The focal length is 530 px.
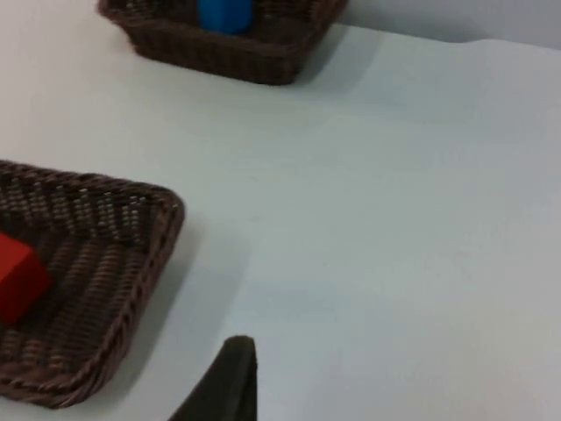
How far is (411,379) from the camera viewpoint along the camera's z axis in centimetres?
40.8

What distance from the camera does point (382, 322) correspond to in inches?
17.35

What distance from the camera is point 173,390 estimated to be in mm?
410

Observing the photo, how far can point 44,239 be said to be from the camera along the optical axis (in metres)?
0.50

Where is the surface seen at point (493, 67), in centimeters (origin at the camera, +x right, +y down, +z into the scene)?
(26.5, -19.5, 66.8)

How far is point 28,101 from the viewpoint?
661 mm

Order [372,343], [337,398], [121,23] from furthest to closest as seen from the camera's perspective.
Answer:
[121,23]
[372,343]
[337,398]

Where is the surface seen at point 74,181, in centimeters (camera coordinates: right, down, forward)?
(-18.1, -3.9, 47.7)

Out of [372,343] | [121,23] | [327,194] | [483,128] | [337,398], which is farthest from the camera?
[121,23]

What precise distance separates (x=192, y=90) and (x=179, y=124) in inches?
2.58

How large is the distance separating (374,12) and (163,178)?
40.1cm

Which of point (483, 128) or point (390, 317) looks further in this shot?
point (483, 128)

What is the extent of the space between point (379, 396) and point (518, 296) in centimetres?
15.1

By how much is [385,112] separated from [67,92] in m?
0.39

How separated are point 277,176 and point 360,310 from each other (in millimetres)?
179

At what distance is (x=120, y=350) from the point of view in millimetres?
374

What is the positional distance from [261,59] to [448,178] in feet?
0.83

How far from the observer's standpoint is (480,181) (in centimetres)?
54.2

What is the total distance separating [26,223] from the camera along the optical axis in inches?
20.17

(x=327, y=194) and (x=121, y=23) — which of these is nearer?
(x=327, y=194)

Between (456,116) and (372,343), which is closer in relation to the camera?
(372,343)

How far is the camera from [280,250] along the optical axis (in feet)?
1.62

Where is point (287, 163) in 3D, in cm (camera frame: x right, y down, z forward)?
(0.8, -6.6, 57.1)
